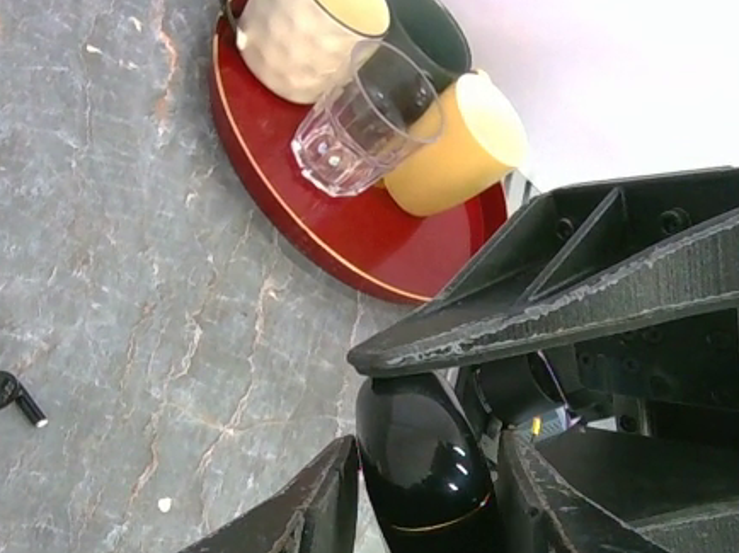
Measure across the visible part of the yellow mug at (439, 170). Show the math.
Real span ≈ 12.0 cm
Opposite edges: (402, 208), (508, 102)
Span in pixels = √((508 - 402)² + (208 - 102)²) = 150 px
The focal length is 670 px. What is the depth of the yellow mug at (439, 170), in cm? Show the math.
Depth = focal length · real span / span in pixels = 670 · 12.0 / 150 = 53.6 cm
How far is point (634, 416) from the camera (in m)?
0.200
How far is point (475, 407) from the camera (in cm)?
52.0
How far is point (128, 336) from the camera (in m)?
0.359
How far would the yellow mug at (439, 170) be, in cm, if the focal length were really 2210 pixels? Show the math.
Depth = focal length · real span / span in pixels = 2210 · 12.0 / 150 = 176.8 cm
